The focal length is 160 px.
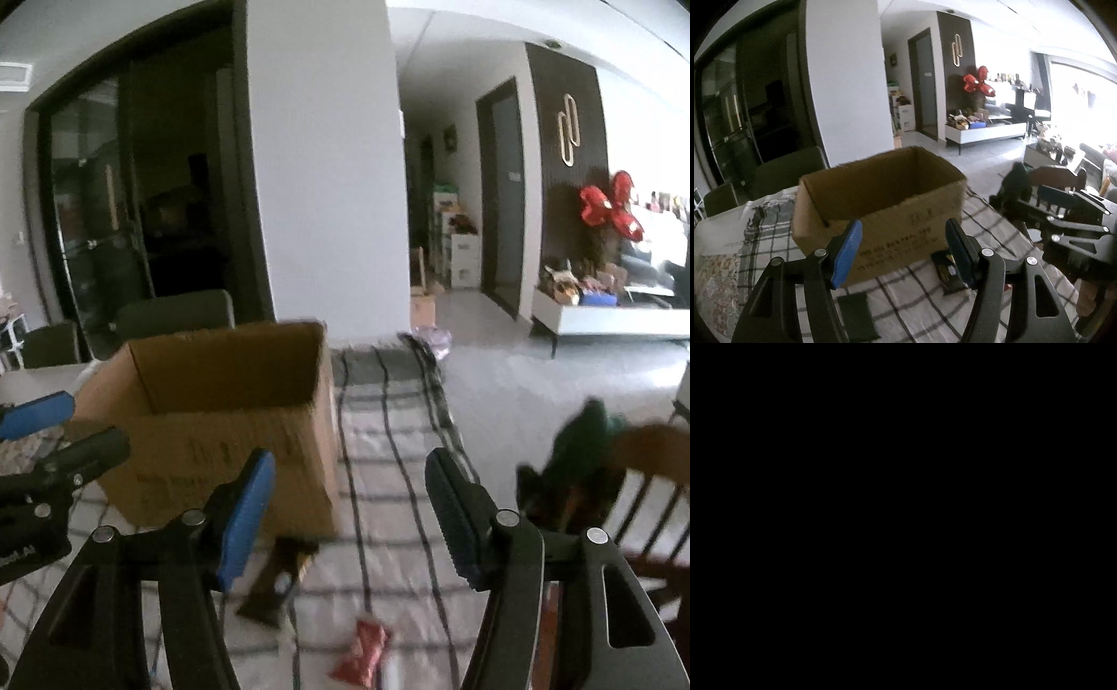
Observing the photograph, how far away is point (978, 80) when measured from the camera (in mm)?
2088

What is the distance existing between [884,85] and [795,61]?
83.0 centimetres

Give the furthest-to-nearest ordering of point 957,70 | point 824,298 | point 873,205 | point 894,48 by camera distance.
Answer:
point 894,48
point 957,70
point 873,205
point 824,298

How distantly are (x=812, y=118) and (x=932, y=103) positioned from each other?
2.264 metres

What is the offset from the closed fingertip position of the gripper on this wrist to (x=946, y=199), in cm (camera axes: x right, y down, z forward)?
(5.3, -0.9, 6.8)

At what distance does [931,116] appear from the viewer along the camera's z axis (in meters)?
2.884

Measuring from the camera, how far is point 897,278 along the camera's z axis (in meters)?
0.237

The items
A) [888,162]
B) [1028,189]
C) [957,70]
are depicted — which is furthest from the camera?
[957,70]

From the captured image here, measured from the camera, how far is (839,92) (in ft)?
3.416

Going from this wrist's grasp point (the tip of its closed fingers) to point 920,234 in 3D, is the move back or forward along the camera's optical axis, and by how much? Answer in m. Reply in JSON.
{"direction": "forward", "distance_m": 0.084}

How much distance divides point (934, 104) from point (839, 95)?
2.046m

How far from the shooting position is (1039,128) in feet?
4.361

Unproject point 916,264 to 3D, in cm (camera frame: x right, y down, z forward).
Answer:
(2.3, 14.9, 25.7)

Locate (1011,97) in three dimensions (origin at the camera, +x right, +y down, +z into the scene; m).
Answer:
(2.242, -1.703, 2.533)

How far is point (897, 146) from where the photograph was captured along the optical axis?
6.192ft

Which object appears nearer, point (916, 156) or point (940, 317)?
point (940, 317)

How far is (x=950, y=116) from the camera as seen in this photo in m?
2.268

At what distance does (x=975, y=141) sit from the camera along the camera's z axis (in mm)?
2242

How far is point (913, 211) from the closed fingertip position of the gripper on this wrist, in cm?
5.5

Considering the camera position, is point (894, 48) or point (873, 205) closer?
point (873, 205)

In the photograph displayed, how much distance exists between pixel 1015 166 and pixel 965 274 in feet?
1.386

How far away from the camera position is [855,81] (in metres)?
1.049

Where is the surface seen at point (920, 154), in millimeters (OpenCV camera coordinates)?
(33, -47, 307)

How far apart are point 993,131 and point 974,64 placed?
3.835 ft

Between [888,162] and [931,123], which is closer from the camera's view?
[888,162]

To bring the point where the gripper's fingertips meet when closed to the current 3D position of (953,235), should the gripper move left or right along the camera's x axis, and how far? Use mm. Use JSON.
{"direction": "right", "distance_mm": 31}

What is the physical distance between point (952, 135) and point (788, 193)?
7.309 ft
